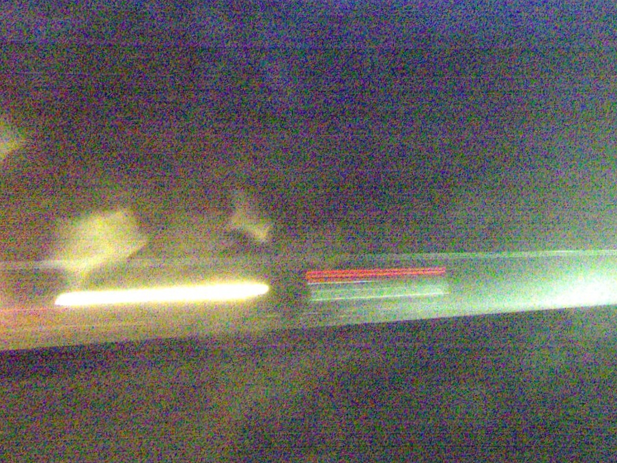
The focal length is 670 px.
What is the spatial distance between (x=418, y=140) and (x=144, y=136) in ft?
56.5

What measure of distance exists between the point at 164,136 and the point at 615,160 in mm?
30510

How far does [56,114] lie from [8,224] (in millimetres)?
25212

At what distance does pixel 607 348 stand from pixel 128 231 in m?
30.2

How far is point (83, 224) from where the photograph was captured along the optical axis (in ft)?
106

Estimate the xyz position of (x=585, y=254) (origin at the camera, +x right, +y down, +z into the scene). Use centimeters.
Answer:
(1616, 131, 3740)

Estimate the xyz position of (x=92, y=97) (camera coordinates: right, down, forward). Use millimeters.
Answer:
(-10694, -6537, 35994)

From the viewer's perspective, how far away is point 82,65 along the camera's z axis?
116 ft

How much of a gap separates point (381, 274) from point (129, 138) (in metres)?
29.0

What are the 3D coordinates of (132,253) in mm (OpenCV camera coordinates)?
(-6831, 782, 28320)

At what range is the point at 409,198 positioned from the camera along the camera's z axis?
3999 cm

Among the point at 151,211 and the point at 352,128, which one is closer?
the point at 151,211

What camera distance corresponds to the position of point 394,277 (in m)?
12.4

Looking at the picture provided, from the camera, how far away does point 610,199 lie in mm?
48020

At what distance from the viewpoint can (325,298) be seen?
11.9 meters

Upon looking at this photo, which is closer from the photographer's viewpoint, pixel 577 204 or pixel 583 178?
pixel 577 204

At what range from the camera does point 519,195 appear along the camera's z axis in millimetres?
43248

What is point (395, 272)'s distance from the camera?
1243cm

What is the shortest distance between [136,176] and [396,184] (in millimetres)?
14542

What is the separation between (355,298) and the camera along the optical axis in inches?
478

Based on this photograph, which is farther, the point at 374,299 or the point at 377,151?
the point at 377,151

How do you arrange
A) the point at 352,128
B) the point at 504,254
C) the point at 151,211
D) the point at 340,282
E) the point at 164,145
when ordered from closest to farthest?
the point at 340,282 → the point at 151,211 → the point at 504,254 → the point at 164,145 → the point at 352,128

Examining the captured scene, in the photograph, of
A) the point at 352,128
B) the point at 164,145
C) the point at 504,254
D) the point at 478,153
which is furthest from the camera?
the point at 478,153
